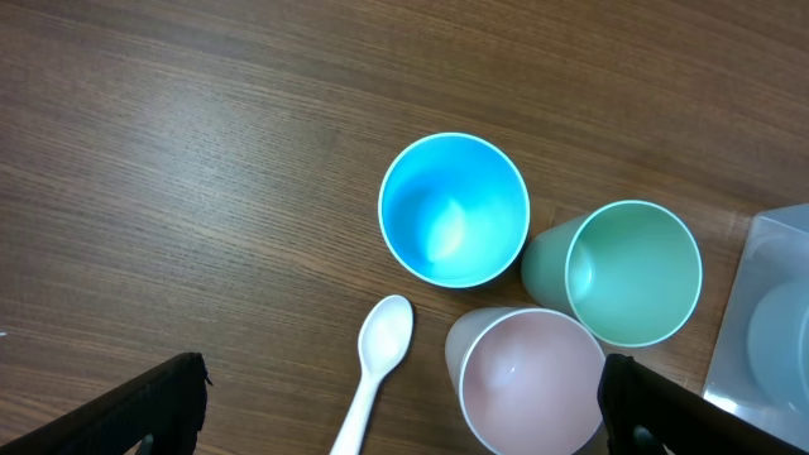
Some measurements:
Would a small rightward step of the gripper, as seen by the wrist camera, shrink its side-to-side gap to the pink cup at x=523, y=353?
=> yes
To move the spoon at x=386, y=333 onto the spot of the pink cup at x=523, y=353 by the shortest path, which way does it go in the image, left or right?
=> right
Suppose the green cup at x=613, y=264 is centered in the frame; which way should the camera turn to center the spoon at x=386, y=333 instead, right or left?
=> left
